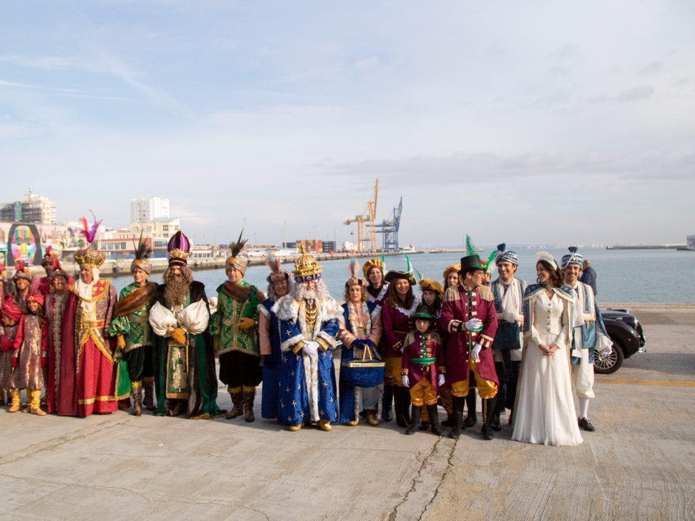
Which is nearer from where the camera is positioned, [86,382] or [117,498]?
[117,498]

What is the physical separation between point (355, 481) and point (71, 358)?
12.3 ft

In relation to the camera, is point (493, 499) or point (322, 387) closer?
point (493, 499)

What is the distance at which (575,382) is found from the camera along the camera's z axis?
5709 millimetres

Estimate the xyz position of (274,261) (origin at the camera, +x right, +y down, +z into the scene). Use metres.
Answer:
(-0.84, 0.02, 6.47)

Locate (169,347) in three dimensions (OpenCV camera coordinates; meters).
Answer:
(-1.99, 0.97, 6.21)

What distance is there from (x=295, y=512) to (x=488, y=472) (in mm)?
1643

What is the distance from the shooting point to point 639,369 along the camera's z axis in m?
8.67

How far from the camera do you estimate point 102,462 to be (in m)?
4.81

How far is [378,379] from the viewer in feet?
18.7

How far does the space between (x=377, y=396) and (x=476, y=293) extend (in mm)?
1511

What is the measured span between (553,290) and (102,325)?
4.80 metres

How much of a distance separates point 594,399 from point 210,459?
14.8 feet

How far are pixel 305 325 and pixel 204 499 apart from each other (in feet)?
6.85

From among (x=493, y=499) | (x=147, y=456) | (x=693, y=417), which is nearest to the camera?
(x=493, y=499)

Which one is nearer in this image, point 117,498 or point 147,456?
point 117,498

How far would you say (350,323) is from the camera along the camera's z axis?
19.1 ft

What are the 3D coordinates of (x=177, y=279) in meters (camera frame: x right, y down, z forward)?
(-1.90, 0.21, 6.24)

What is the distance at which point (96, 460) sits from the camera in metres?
4.86

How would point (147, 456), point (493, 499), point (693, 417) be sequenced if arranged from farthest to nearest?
point (693, 417) → point (147, 456) → point (493, 499)

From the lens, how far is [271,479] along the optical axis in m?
4.39

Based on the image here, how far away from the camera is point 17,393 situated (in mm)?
6584

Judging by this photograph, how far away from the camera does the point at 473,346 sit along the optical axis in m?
5.32
